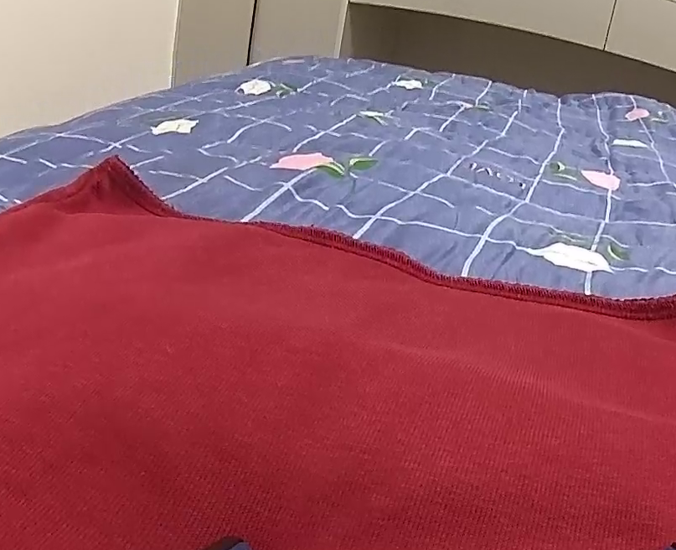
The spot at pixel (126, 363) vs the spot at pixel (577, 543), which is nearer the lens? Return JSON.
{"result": "spot at pixel (577, 543)"}
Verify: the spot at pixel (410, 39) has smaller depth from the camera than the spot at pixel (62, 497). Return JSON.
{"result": false}
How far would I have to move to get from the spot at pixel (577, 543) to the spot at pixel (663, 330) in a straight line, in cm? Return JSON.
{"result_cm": 15.1}
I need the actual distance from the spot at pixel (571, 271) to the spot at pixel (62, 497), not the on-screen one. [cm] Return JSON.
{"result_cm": 29.7}
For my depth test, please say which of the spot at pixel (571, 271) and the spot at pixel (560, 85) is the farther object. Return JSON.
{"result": "spot at pixel (560, 85)"}
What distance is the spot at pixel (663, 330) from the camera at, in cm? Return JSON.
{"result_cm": 25.4}
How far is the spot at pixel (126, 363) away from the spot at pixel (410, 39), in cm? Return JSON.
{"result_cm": 173.6}
